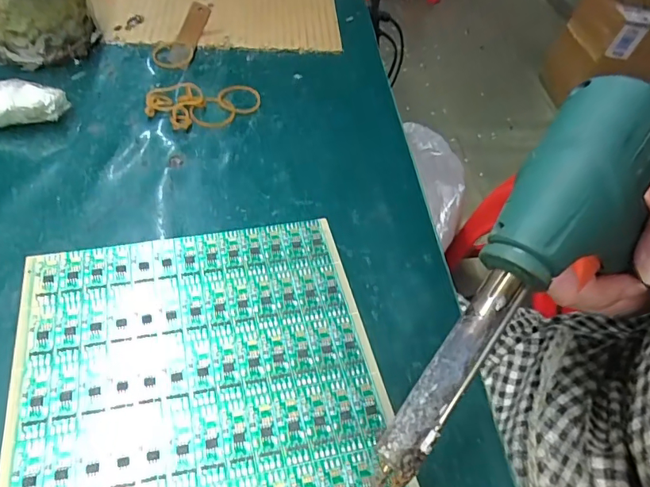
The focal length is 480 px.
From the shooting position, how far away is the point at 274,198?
29.3 centimetres

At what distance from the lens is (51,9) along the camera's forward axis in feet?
1.058

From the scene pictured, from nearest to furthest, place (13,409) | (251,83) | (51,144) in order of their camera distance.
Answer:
(13,409), (51,144), (251,83)

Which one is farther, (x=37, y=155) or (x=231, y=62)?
(x=231, y=62)

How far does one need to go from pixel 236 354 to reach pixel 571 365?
8.60 inches

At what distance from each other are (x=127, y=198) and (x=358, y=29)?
275mm

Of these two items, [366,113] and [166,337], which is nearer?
[166,337]

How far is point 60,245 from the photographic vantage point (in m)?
0.253

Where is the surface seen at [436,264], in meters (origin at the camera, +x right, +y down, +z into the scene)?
(0.063, 0.012, 0.275)

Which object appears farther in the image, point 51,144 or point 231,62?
point 231,62

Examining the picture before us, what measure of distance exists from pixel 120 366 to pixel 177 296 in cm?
4.4

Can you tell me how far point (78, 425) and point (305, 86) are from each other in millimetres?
279

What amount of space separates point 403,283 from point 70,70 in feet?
0.974

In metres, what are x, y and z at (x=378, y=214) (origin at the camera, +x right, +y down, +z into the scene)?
(0.032, -0.018, 0.295)

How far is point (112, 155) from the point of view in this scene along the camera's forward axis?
0.982ft

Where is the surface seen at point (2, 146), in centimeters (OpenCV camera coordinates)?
(-20.8, -6.3, 29.4)

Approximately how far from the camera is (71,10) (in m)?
0.335

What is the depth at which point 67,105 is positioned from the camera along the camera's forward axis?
315 mm

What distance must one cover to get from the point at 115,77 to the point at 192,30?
8.6cm

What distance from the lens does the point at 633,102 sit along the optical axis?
0.186 meters

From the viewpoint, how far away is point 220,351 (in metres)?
0.226

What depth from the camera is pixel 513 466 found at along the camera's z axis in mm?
277

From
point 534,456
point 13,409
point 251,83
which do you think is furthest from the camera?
point 251,83
